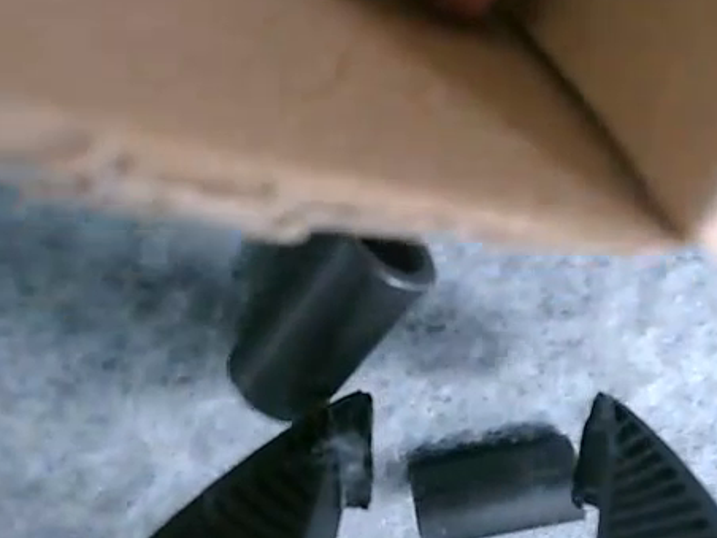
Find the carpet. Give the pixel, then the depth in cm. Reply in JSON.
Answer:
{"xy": [59, 376], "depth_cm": 12.6}

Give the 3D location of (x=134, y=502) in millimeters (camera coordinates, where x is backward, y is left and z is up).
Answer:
(-149, 45, -47)

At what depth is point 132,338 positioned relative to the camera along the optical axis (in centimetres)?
12.2

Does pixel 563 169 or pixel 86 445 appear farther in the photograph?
pixel 86 445

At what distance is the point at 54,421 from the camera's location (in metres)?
0.133

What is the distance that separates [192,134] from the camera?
5.1 centimetres

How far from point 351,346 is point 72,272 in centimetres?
4.4

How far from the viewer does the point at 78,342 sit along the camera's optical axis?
0.398 feet

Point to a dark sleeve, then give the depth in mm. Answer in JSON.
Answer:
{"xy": [495, 484], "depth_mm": 137}

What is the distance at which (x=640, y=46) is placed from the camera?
65mm

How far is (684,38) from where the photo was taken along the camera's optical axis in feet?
0.193

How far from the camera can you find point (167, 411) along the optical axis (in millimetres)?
133

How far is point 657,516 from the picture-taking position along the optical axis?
0.088 metres

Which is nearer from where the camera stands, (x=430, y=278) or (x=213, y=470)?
(x=430, y=278)

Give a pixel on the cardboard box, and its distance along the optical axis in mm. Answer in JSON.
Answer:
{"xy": [294, 76], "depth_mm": 62}

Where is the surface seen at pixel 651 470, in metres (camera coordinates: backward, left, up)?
(-0.096, -0.041, -0.028)

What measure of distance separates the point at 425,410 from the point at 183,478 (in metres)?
0.050

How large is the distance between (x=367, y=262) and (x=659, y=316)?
2.42 inches

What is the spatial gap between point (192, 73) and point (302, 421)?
0.066m
